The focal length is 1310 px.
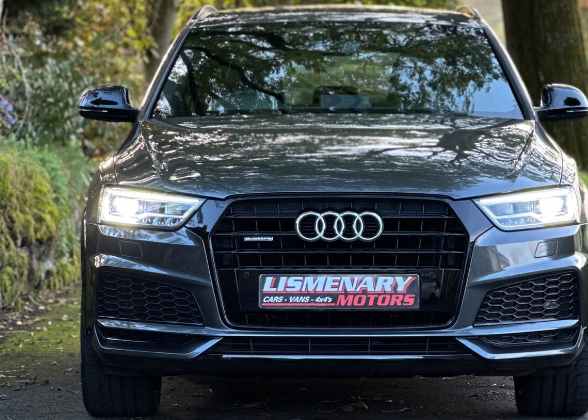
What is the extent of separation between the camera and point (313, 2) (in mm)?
35601

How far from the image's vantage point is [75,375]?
7301mm

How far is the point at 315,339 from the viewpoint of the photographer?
208 inches

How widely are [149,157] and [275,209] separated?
30.5 inches

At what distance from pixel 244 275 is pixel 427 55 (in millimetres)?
2164

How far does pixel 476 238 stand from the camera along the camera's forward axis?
5.23m

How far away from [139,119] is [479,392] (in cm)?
222

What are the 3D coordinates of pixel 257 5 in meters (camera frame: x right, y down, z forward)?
(-0.90, -5.06, 32.64)

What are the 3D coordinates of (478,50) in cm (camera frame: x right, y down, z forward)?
(98, -85, 698)

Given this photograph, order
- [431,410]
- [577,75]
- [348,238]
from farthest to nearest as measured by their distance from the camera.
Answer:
[577,75]
[431,410]
[348,238]

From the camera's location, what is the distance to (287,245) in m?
5.23

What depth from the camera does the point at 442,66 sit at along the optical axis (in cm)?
683

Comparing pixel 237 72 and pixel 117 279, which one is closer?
pixel 117 279

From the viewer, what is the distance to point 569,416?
597cm

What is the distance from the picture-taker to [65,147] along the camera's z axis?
14.8 metres

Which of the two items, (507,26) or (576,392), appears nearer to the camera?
(576,392)

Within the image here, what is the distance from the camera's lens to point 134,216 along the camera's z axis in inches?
214

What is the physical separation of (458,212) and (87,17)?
65.8ft

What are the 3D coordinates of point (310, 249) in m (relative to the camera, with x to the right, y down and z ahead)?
(0.06, 0.16, 5.22)

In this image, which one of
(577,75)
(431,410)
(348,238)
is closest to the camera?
(348,238)

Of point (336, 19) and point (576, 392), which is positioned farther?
point (336, 19)

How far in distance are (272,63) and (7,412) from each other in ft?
7.19

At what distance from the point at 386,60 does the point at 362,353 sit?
2.05 meters
